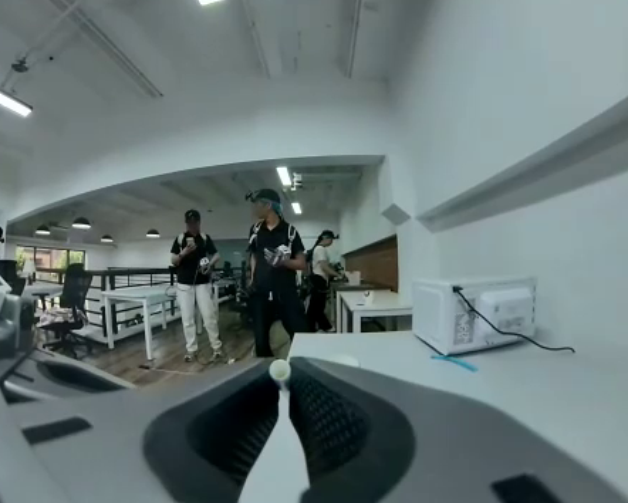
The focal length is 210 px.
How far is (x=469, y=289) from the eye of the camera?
0.636 metres

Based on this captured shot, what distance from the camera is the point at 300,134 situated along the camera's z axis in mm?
2032

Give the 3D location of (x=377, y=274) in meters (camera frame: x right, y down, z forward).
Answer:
(1.062, 0.389, 3.584)

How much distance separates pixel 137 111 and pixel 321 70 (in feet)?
8.310

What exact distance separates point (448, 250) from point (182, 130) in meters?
2.961

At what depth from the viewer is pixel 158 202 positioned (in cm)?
417.1

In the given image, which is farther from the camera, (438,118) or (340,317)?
(340,317)

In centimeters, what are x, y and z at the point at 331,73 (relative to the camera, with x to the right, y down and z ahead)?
(27.3, -207.1, 210.7)

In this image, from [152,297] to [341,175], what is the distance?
12.007 feet

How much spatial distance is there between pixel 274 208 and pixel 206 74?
7.294ft

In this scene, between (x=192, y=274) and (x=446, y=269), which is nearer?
(x=446, y=269)

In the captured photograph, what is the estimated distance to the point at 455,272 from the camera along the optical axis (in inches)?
58.25

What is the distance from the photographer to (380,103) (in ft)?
6.806

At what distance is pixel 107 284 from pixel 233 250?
2.725 meters

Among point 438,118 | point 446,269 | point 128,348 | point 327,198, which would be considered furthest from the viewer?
point 327,198

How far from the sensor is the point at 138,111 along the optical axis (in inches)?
80.40

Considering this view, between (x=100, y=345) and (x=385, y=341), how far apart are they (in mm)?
3219

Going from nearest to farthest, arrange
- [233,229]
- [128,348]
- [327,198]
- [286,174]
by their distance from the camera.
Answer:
[128,348] < [286,174] < [233,229] < [327,198]

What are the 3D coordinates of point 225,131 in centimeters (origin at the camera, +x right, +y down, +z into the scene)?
(-93.2, -132.4, 202.8)

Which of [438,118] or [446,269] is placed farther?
[446,269]

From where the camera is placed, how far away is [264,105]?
2.060 meters

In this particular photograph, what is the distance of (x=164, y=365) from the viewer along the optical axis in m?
1.732

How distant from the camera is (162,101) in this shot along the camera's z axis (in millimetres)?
2056
